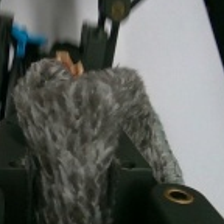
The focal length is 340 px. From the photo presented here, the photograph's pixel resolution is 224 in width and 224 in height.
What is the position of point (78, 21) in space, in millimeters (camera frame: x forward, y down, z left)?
(215, -57, 22)

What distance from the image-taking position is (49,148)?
7.7 cm

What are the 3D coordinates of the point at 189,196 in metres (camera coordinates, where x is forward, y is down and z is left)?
(0.076, 0.018, -0.015)

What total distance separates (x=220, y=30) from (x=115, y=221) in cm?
31.4

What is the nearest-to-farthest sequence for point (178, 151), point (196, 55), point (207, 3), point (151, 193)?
point (151, 193), point (178, 151), point (196, 55), point (207, 3)

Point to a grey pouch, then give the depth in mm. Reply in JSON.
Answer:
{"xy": [78, 125], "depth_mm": 80}

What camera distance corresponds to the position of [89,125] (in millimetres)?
81

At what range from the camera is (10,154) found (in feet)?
0.25

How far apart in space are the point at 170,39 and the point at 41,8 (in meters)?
0.08

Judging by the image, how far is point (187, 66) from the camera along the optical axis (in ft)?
0.74

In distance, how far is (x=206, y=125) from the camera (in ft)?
0.70

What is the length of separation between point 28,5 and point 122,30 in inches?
2.40

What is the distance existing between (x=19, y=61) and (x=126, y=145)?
0.07 meters

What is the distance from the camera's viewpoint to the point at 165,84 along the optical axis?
8.51 inches

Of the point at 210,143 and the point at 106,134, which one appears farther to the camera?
the point at 210,143

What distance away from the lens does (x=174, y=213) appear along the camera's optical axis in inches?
2.75

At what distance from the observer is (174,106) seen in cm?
21.3

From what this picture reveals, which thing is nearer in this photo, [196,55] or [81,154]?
[81,154]
